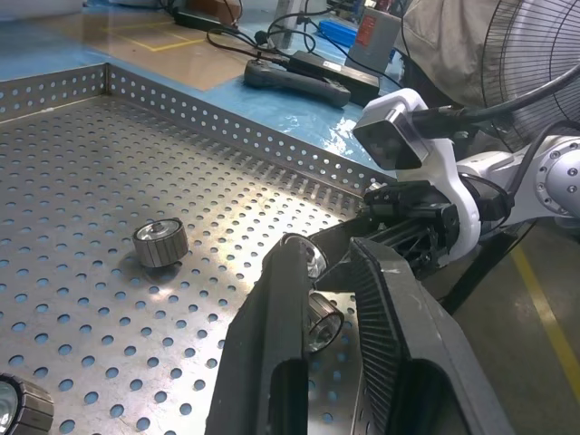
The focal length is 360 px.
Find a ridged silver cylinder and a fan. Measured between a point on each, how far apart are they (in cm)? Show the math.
Ridged silver cylinder: at (159, 240), depth ≈ 22.7 cm
Fan: at (532, 40), depth ≈ 62.0 cm
Difference in the image plane ≈ 60.7 cm
Depth difference = 62.0 − 22.7 = 39.3 cm
Straight-line distance = √(difference in the image plane² + depth difference²) = √(60.7² + 39.3²) = 72.3 cm
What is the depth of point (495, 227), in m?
0.241
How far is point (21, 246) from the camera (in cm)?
22.9
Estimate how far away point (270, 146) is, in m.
0.415
